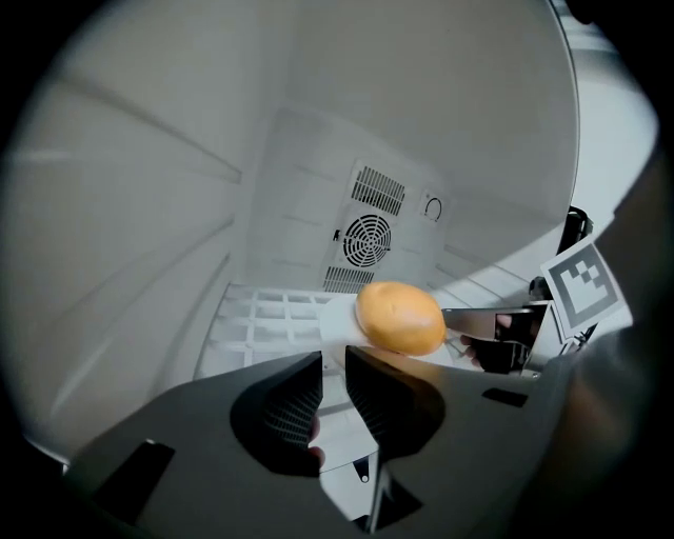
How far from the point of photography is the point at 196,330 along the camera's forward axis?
0.077 metres

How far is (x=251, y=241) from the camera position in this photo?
17.9cm

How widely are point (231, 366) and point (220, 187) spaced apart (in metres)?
0.123

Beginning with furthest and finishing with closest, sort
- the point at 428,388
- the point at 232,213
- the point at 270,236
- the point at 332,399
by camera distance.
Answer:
the point at 270,236
the point at 232,213
the point at 332,399
the point at 428,388

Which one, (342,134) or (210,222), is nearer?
(210,222)

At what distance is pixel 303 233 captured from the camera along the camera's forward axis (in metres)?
0.200

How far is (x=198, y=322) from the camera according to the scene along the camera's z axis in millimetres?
81

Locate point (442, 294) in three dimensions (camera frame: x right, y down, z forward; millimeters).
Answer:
(207, 49, 275)

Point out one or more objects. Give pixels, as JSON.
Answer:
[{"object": "plate", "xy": [334, 317]}]

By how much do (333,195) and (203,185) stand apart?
6.01 inches

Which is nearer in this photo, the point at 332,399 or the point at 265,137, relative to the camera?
the point at 332,399

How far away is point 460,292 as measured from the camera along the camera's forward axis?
243 mm

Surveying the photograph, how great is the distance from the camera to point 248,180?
0.142 metres

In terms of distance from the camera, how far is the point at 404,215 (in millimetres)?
241

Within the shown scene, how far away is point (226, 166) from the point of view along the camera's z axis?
0.084 m

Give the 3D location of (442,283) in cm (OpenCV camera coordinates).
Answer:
(20.7, 2.8, 27.6)

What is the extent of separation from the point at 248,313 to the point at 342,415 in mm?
121
